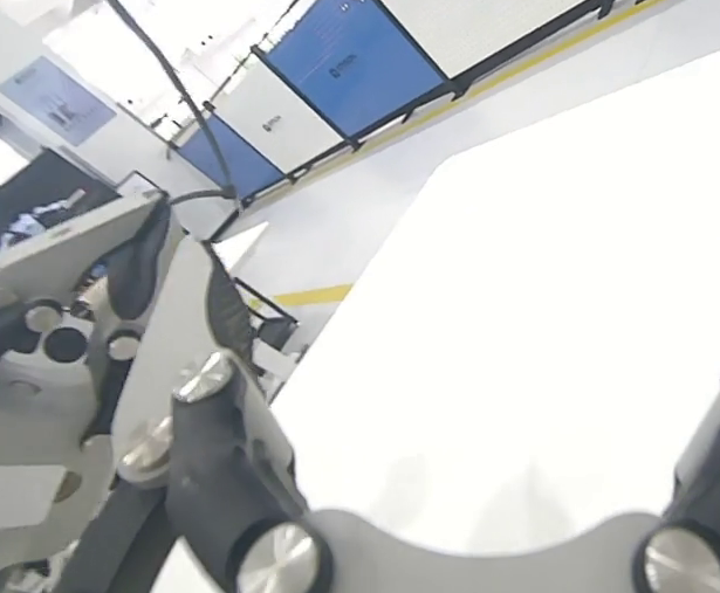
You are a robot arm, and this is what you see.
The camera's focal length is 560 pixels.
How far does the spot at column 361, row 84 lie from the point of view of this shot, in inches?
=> approx. 132.8 in
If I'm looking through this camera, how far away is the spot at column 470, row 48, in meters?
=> approx. 2.706 m
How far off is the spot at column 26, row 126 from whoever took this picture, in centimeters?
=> approx. 497.6 cm
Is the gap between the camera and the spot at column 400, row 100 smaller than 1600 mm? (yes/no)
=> no
